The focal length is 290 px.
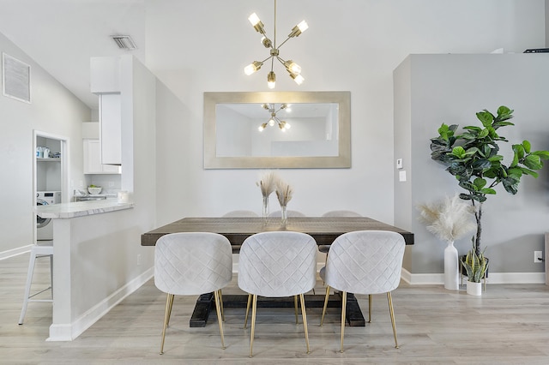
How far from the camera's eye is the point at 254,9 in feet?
12.3

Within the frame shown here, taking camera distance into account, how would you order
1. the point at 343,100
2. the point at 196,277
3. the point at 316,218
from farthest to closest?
the point at 343,100, the point at 316,218, the point at 196,277

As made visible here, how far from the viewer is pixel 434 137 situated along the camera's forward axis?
322 cm

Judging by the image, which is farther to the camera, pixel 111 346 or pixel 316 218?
pixel 316 218

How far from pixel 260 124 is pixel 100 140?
1.82m

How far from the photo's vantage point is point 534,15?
12.1ft

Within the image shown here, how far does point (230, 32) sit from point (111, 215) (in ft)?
8.65

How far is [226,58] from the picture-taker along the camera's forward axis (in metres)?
3.73

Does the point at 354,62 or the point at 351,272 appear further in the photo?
the point at 354,62

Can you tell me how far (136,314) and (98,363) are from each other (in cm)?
69

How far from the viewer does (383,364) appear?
1.75 m

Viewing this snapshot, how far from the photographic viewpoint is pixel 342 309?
1929 mm

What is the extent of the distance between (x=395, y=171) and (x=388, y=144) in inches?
14.3

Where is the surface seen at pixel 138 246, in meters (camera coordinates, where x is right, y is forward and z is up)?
(-1.50, 3.22, -0.70)

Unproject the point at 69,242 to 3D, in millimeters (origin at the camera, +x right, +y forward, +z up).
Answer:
(-1477, 2105, -430)

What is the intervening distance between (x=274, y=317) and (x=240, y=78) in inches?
111

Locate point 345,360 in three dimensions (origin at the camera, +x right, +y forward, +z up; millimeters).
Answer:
(436, 1799, -1098)

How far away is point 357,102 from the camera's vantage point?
372 centimetres

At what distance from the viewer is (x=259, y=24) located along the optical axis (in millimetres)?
2408

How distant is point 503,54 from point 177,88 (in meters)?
3.81

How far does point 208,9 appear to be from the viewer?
146 inches

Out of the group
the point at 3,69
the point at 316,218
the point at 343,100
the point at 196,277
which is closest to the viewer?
the point at 196,277
